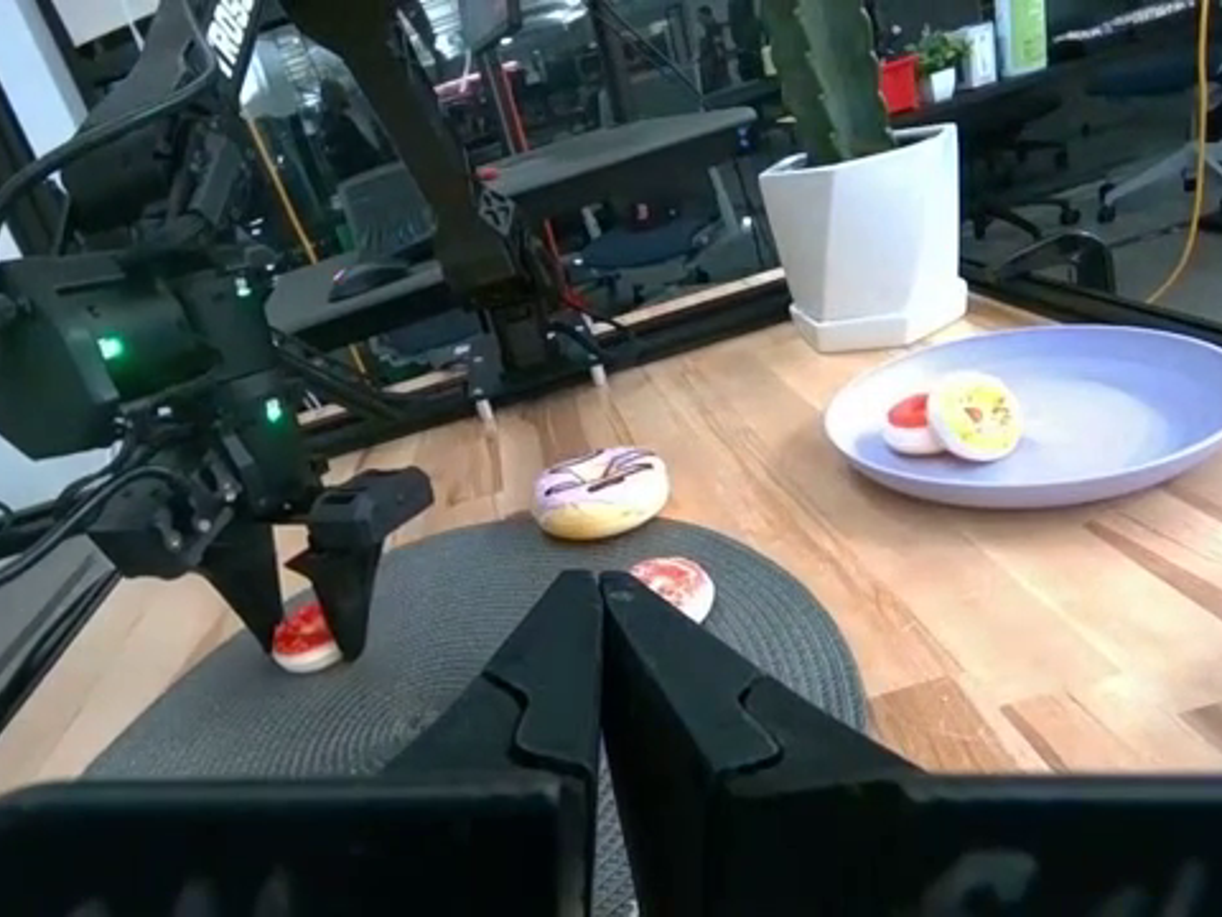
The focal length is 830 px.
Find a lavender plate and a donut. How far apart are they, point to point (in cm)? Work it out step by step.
Lavender plate: pixel (1136, 396), depth ≈ 43.7 cm
Donut: pixel (604, 487), depth ≈ 47.2 cm
Difference across the image ≈ 28.4 cm
Depth difference = 47.2 - 43.7 = 3.5 cm
Total distance = √(difference across the image² + depth difference²) = √(28.4² + 3.5²) = 28.6 cm
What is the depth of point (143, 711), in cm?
45.1
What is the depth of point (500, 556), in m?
0.50
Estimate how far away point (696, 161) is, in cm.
119.3
